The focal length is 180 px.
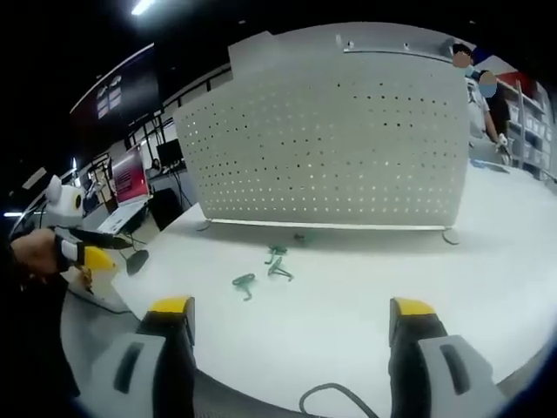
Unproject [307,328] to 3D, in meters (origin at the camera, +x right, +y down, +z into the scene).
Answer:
(0.026, 0.163, 0.223)

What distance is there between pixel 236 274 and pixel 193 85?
4.666m

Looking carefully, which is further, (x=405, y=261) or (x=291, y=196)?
(x=291, y=196)

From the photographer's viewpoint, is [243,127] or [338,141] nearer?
[338,141]

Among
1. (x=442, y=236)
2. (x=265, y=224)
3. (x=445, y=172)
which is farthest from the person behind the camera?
(x=265, y=224)

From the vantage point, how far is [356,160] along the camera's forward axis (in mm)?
326

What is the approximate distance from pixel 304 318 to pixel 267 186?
0.294 metres

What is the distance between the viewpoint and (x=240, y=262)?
374 mm

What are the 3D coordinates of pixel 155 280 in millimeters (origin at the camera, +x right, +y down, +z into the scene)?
(-334, 167, 347)

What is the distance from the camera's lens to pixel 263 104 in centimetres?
32.2

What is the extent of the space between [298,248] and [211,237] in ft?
0.843

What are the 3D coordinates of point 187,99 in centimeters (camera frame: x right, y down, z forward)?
(-250.9, -281.2, 338.2)

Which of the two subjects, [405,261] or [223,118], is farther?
[223,118]

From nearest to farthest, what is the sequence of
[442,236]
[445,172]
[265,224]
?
[445,172]
[442,236]
[265,224]

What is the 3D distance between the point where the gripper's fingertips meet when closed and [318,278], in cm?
19.0

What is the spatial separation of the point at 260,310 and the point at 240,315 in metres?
0.035

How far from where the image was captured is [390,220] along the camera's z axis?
36.5cm

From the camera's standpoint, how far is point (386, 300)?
0.754 feet

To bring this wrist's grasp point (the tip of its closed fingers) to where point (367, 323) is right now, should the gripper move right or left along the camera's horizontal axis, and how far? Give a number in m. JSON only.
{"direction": "right", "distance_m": 0.098}

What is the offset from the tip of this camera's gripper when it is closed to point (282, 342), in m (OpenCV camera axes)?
(-0.021, 0.123, 0.081)

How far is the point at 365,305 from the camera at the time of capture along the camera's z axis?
0.235 meters

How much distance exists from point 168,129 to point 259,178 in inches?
213.55

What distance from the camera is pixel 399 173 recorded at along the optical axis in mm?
307

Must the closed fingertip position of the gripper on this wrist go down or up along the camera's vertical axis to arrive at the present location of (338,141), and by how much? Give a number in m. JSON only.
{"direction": "up", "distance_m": 0.191}

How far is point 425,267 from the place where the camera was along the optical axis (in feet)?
0.844

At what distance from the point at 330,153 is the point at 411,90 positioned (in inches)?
8.25

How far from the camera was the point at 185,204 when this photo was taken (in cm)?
243.3
